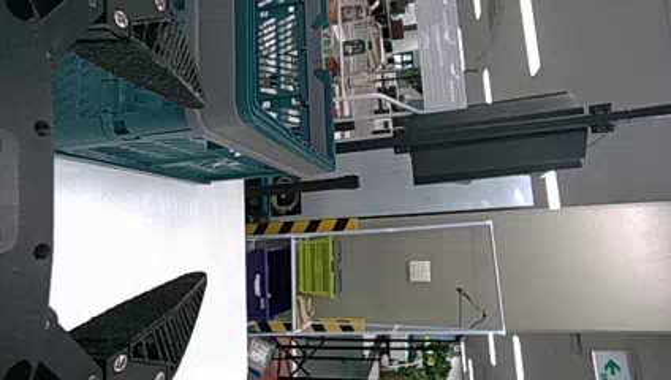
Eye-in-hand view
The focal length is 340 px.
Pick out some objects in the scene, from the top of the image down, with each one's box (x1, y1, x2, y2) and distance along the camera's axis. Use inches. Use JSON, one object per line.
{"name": "teal plastic crate", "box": [52, 0, 336, 182], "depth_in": 23.9}
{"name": "lime green crate", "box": [299, 236, 336, 299], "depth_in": 76.4}

